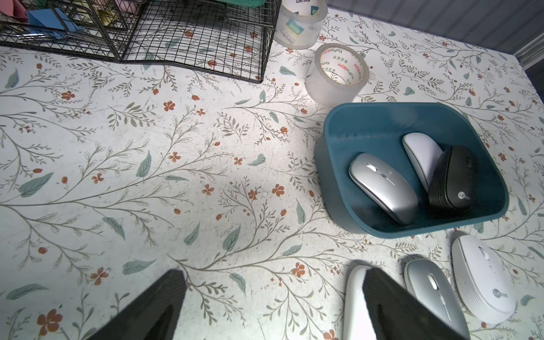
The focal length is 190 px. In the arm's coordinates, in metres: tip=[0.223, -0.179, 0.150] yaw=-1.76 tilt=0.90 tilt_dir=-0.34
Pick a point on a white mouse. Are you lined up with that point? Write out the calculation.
White mouse: pixel (424, 151)
Where the gripper would land, going straight down: (247, 267)
Gap right in the image ≈ 0.270 m
Gap up in the image ≈ 0.155 m
Image right, in the arm's axes = (cos(yaw), sin(yaw)) = (cos(-1.76), sin(-1.76)) = (-0.188, -0.982)
Image up, in the arm's axes = (-sin(yaw), cos(yaw)) = (0.982, -0.188)
Move = gap right * image right + gap up * image up = 0.270 * (-0.188, -0.982) + 0.155 * (0.982, -0.188) = (0.101, -0.294) m
Goal = tip + move = (0.223, -0.179) + (0.101, -0.294) = (0.324, -0.473) m
Distance to move = sqrt(0.101^2 + (-0.294)^2) = 0.311 m
Lined up (within 0.02 m)? 0.311 >= 0.02, so no
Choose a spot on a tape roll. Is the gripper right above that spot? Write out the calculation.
Tape roll: pixel (342, 73)
Where the gripper would land, going straight down: (247, 267)
Gap right in the image ≈ 0.159 m
Gap up in the image ≈ 0.305 m
Image right, in the arm's axes = (cos(yaw), sin(yaw)) = (cos(-1.76), sin(-1.76)) = (-0.188, -0.982)
Image up, in the arm's axes = (-sin(yaw), cos(yaw)) = (0.982, -0.188)
Move = gap right * image right + gap up * image up = 0.159 * (-0.188, -0.982) + 0.305 * (0.982, -0.188) = (0.270, -0.213) m
Goal = tip + move = (0.223, -0.179) + (0.270, -0.213) = (0.493, -0.392) m
Distance to move = sqrt(0.270^2 + (-0.213)^2) = 0.344 m
Lined up (within 0.02 m)? 0.344 >= 0.02, so no
